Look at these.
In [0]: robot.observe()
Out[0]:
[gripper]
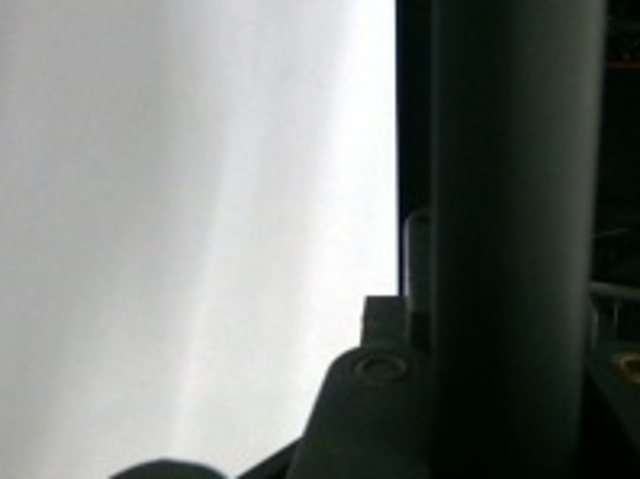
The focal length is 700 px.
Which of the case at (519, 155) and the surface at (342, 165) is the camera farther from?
the surface at (342, 165)

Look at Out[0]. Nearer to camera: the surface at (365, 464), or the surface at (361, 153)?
the surface at (365, 464)

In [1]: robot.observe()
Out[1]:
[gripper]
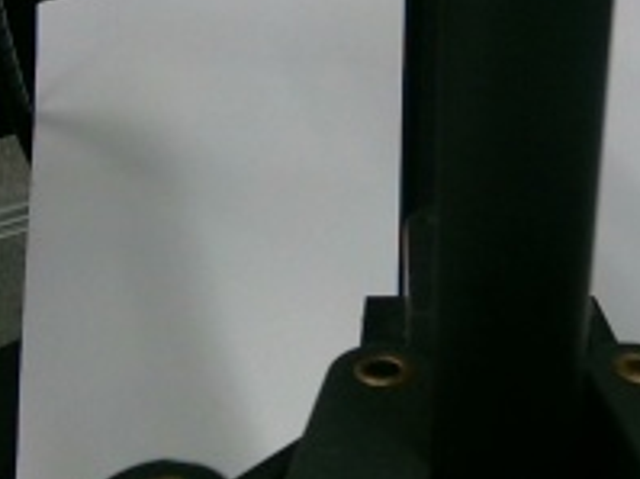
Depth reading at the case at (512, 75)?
~53 millimetres

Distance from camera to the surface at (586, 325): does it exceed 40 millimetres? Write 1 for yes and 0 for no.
1

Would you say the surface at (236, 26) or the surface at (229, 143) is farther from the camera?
the surface at (236, 26)

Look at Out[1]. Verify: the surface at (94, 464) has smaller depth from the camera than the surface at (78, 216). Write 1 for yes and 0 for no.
1

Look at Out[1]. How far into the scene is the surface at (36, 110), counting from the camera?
~387 millimetres

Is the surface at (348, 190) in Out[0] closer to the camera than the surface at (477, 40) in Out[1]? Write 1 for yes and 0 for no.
0

